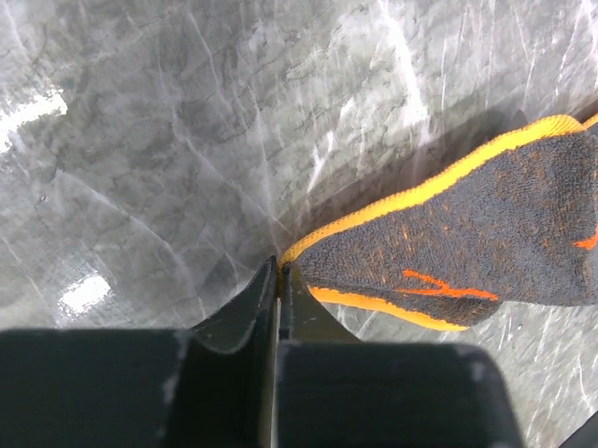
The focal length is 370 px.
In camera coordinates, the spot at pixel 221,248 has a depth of 14.6 cm.
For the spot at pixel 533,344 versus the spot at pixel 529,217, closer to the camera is the spot at pixel 529,217.
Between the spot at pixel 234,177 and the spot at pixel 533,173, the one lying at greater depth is the spot at pixel 533,173.
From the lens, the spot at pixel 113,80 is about 11.1 cm away.
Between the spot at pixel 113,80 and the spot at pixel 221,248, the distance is 6.9 cm.
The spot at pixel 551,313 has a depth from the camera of 28.7 cm.
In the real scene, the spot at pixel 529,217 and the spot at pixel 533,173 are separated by 2.4 cm, point to point.
